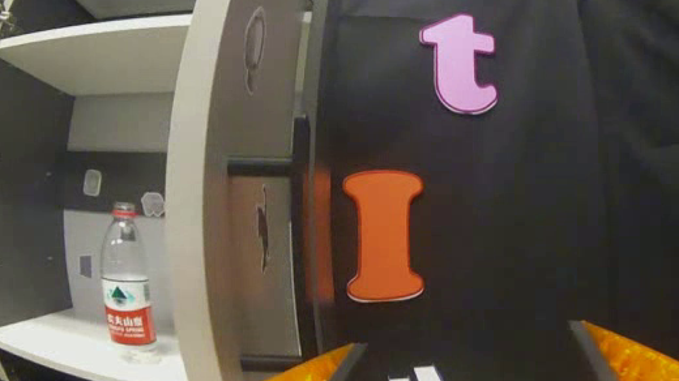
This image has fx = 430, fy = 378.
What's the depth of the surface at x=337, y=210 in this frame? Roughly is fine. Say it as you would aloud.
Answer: Eighty-six centimetres.
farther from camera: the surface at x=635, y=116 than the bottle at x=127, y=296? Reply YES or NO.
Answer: YES.
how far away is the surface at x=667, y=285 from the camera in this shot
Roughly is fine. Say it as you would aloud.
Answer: Sixty-nine centimetres.
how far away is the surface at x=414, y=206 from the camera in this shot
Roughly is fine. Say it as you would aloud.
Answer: Eighty-eight centimetres.
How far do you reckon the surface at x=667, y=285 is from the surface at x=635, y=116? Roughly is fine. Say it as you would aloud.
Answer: Forty-seven centimetres.
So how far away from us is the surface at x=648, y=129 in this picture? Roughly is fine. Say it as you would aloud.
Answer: Seventy-six centimetres.
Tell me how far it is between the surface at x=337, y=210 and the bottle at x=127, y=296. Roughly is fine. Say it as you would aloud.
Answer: Forty-nine centimetres.
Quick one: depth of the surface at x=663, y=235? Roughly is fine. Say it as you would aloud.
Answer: Seventy-one centimetres.
